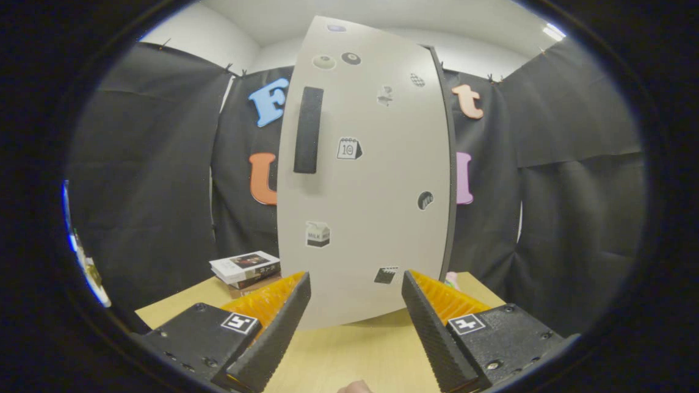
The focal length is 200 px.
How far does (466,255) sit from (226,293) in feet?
3.77

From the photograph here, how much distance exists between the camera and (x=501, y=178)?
828 mm

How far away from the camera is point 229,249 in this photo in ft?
3.05

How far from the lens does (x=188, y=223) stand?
74.0 centimetres

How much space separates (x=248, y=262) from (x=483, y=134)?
1.33m

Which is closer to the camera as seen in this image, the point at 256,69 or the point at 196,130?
the point at 196,130

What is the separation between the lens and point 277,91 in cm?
91.6

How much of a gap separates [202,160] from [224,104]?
1.458 ft

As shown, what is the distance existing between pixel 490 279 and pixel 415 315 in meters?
1.17

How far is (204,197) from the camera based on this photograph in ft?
2.77

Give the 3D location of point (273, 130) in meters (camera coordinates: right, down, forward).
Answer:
(-0.399, -0.399, 0.926)

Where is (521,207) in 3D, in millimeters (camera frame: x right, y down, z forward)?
(973, 70, 790)

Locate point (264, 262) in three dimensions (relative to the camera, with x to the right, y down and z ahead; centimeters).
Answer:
(-33.6, 29.9, 68.3)

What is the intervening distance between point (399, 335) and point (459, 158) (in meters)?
0.92

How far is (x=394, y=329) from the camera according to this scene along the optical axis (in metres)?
0.43

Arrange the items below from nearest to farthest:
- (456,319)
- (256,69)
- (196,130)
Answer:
(456,319)
(196,130)
(256,69)

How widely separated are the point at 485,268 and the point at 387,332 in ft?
2.60

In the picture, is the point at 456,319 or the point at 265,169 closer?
the point at 456,319

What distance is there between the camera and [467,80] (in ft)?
2.77

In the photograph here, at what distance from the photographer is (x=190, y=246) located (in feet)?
2.38

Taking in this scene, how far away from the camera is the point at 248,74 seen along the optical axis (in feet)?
3.13

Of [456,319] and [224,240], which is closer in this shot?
[456,319]

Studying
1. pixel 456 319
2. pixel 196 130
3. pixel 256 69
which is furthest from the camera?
pixel 256 69
